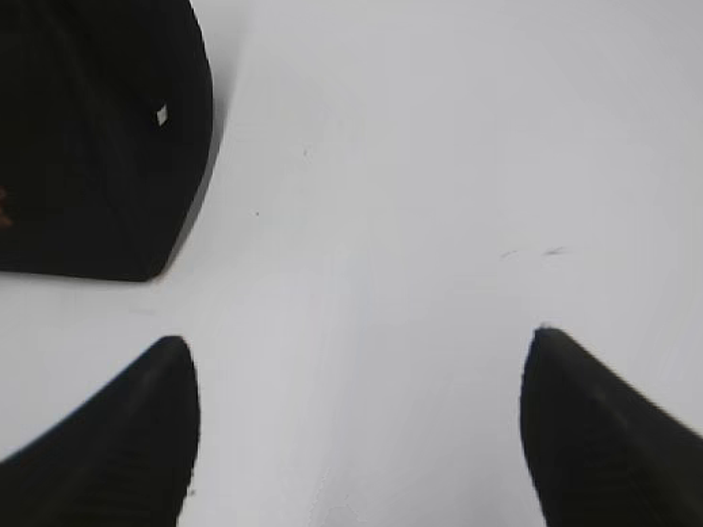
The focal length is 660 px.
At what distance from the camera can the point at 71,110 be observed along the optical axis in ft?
0.91

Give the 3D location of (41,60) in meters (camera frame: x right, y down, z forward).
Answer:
(-0.118, -0.078, 0.257)

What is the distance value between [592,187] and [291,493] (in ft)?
0.83

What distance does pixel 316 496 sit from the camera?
321mm

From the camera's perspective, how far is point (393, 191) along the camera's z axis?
41.0 cm

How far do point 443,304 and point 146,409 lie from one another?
0.942 feet

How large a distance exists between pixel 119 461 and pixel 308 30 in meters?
0.44

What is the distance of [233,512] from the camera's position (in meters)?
0.32

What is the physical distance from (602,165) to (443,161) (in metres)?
0.10

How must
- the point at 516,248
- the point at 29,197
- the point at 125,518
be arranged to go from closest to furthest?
1. the point at 125,518
2. the point at 29,197
3. the point at 516,248

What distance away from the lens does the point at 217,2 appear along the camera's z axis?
0.50 metres

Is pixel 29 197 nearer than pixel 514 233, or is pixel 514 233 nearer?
pixel 29 197

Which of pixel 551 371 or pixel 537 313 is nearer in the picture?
pixel 551 371

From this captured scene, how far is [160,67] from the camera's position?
33.6 cm

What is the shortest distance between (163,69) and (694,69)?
36.0 cm

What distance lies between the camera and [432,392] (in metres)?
0.35

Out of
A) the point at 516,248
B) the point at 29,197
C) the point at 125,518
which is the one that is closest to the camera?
the point at 125,518

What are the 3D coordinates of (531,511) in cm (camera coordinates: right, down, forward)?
(8.5, 11.7, 31.7)

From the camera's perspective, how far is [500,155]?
424 mm

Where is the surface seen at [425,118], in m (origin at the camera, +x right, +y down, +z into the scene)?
(0.050, -0.097, 0.440)

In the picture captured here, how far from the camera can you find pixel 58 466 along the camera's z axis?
0.260 feet

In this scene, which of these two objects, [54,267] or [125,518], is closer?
[125,518]

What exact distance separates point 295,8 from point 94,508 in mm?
469
